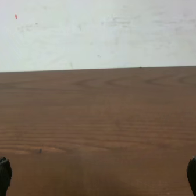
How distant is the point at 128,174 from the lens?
0.920ft

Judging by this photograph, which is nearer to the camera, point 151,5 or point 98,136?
point 98,136

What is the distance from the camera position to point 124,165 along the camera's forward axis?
11.57 inches

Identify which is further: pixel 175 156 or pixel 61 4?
pixel 61 4

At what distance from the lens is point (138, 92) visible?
48.1cm

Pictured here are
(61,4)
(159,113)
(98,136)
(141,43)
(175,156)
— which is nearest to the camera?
(175,156)

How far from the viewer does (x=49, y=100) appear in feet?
1.51

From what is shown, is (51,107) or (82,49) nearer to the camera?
(51,107)

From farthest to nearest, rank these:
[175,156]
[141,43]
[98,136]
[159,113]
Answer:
[141,43], [159,113], [98,136], [175,156]

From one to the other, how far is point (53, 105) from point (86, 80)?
14.7 centimetres

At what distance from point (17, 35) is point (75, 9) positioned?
7.38 inches

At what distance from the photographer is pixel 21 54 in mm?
587

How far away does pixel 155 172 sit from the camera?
0.922 ft

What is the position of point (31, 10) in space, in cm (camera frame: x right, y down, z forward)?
(-18.3, -24.1, 52.3)

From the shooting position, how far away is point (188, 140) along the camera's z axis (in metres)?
0.34

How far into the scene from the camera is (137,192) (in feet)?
0.84

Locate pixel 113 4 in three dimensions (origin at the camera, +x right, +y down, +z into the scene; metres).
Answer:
(0.041, -0.255, 0.518)

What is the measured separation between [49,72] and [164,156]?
1.423 ft

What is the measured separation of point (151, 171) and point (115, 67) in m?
0.39

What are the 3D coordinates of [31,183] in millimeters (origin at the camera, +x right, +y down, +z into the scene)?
(-97, 123, 271)

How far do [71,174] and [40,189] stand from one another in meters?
0.05

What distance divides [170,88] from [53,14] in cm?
37.8

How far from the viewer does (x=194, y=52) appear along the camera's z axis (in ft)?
1.94
